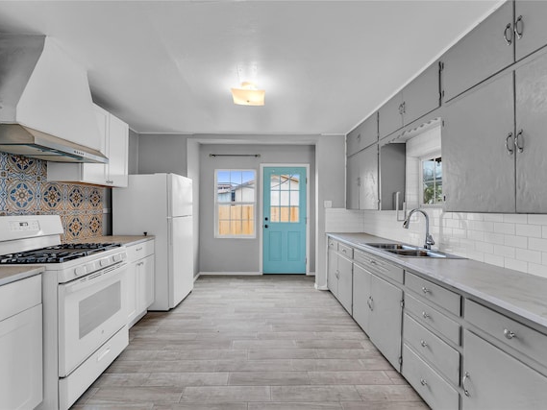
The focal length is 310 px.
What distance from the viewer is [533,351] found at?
3.94 ft

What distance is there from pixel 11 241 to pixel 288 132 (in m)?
3.51

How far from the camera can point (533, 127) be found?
147cm

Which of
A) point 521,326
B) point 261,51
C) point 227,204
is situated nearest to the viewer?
point 521,326

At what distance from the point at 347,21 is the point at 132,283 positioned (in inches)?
115

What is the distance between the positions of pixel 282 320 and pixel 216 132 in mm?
2819

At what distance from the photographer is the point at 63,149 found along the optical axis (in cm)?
211

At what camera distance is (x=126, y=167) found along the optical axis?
11.7 feet

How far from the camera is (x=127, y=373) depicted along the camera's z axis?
231cm

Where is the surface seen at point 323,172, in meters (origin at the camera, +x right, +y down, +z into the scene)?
(0.76, -0.50, 4.70)

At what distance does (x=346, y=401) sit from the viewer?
2.04m

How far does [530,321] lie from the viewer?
1.21 metres

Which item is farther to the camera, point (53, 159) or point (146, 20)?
point (53, 159)

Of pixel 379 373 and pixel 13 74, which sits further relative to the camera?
pixel 379 373

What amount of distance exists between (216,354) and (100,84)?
2.62 metres

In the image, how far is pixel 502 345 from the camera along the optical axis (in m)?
1.35

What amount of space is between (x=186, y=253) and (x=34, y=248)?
190 cm

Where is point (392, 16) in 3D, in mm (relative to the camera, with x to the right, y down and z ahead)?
(689, -1090, 1791)

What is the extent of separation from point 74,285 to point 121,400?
84cm

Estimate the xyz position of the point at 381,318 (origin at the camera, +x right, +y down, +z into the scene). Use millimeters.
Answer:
(908, 959, 2612)

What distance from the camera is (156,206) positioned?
3.62 meters

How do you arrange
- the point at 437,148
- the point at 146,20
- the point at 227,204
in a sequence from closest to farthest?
the point at 146,20, the point at 437,148, the point at 227,204

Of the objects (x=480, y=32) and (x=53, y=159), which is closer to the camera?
(x=480, y=32)
